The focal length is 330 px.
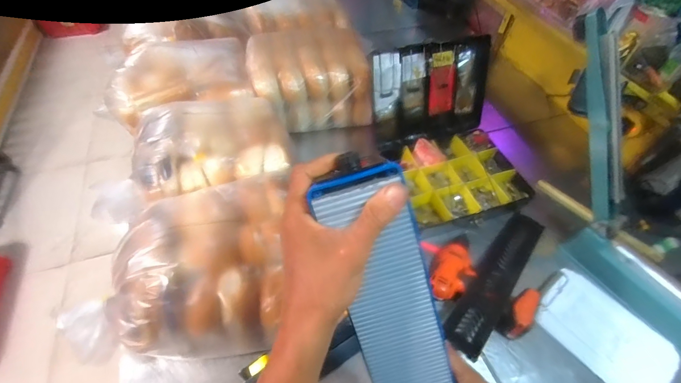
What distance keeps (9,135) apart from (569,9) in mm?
2247

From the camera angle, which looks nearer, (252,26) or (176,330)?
(176,330)

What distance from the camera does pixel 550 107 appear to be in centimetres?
99.5

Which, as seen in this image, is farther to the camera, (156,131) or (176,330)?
(156,131)

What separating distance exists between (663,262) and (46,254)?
189.2 cm

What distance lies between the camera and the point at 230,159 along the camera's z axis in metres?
0.62

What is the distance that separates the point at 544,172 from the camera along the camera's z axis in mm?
1060

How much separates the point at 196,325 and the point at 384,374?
284 mm

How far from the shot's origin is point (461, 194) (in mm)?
755

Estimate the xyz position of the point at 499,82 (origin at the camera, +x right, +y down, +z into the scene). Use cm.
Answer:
(53.4, -36.6, 111.7)

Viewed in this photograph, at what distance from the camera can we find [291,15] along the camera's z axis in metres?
0.94

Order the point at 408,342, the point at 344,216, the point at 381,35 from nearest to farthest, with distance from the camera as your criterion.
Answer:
1. the point at 344,216
2. the point at 408,342
3. the point at 381,35

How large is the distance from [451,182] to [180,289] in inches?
23.33

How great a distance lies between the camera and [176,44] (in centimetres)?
77.9

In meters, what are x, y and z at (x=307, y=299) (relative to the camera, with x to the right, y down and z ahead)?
(-0.023, 0.076, 0.233)

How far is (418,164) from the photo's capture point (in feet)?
2.69

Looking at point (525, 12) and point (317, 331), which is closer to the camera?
point (317, 331)

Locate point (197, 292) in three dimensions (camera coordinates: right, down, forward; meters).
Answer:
(-0.200, 0.141, 0.464)

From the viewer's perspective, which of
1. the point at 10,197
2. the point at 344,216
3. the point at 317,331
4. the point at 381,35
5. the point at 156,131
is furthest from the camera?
the point at 10,197

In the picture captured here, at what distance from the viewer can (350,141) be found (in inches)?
37.18

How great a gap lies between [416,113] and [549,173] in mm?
549

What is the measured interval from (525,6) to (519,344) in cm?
92.0

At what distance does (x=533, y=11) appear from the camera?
95.0cm
